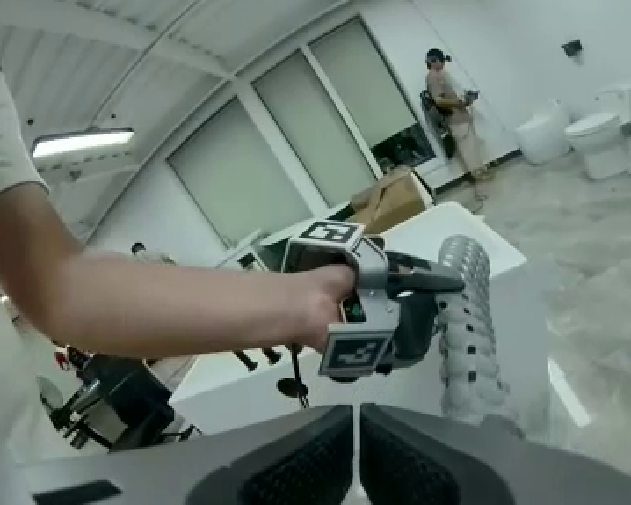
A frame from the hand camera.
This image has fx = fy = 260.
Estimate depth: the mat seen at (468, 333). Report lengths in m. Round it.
It's 0.2 meters away.
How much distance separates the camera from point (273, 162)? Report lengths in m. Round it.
Point (273, 162) sits about 3.5 meters away.
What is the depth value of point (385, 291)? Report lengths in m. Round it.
Point (385, 291) sits about 0.2 meters away.
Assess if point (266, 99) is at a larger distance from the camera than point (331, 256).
Yes.
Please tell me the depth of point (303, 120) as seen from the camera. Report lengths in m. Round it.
About 3.3 meters.
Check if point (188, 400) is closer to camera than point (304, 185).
Yes.
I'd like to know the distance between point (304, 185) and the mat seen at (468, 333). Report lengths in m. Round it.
That's roughly 3.4 meters.
